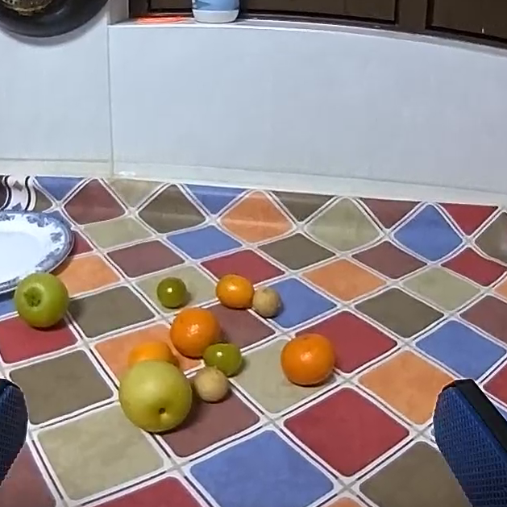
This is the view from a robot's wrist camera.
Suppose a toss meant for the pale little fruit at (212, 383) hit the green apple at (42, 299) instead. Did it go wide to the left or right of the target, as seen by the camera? Left
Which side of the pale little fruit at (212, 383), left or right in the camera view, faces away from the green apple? Right
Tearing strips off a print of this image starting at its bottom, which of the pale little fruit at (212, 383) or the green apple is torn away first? The pale little fruit
